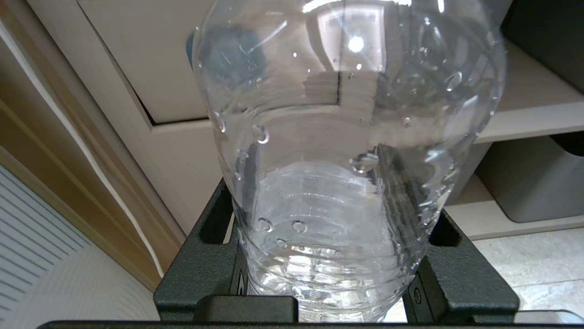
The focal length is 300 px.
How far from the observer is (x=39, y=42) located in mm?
344

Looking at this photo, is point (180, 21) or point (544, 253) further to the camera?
point (544, 253)

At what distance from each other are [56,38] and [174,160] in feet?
0.771

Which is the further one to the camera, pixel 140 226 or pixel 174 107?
pixel 140 226

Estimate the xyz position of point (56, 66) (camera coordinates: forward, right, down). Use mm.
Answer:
(366, -290, -125)

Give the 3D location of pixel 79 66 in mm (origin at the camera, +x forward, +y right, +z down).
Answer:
(389, -279, -134)

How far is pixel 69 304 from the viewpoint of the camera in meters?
0.472

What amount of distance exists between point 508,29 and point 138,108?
0.925 metres

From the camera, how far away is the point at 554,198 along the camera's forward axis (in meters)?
0.785

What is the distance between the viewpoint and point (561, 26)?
0.653m

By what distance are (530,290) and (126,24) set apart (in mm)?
1071

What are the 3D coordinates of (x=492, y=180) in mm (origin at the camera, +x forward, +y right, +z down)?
(935, 625, 38)

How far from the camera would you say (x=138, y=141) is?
49.1 centimetres

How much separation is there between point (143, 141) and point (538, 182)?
2.995ft

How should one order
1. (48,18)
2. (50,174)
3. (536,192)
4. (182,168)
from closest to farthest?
(48,18) < (50,174) < (182,168) < (536,192)

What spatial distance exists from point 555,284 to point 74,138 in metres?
1.136

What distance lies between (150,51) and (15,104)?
17.8cm

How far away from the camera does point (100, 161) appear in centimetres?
45.1

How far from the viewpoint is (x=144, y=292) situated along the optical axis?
2.266 ft

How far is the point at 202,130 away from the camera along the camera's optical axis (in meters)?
0.483

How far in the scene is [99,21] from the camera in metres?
0.353

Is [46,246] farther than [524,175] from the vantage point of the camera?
No

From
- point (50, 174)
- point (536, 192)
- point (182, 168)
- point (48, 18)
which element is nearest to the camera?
point (48, 18)
